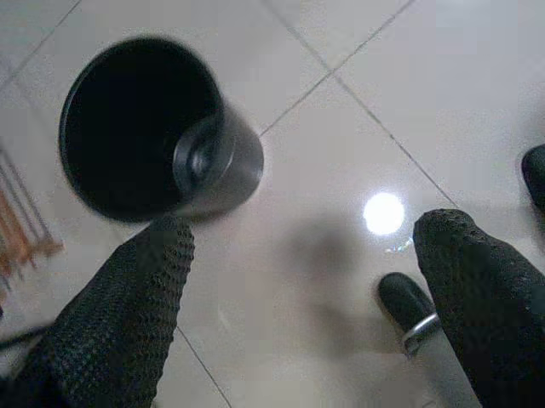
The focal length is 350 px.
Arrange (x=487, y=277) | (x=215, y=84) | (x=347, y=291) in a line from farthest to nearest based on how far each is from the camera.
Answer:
(x=347, y=291) > (x=215, y=84) > (x=487, y=277)

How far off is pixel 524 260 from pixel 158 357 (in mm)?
80

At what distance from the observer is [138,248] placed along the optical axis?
0.253 feet

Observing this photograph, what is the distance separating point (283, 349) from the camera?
0.637 m

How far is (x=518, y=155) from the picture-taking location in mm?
555

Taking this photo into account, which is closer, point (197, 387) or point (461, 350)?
point (461, 350)

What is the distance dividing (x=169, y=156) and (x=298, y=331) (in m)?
0.414

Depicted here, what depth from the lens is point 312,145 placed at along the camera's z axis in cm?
63.9

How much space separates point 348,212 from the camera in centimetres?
62.0

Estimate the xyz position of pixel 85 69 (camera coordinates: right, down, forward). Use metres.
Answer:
(-0.254, -0.179, 0.467)

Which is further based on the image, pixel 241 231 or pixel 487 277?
pixel 241 231

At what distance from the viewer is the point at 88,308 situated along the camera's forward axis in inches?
2.40

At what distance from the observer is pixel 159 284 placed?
0.253ft

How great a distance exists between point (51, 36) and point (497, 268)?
1.038 meters

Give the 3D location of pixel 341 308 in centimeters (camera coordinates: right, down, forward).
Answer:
(12.2, 19.1, 61.3)

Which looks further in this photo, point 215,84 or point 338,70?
point 338,70

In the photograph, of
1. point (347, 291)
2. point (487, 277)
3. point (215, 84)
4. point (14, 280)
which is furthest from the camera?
point (14, 280)

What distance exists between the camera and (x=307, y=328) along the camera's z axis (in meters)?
0.626

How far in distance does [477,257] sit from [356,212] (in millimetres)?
555

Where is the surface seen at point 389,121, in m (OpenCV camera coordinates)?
(0.205, -0.141, 0.608)

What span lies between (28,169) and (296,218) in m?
0.641

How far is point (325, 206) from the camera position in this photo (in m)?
0.630

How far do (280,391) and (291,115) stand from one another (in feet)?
1.693
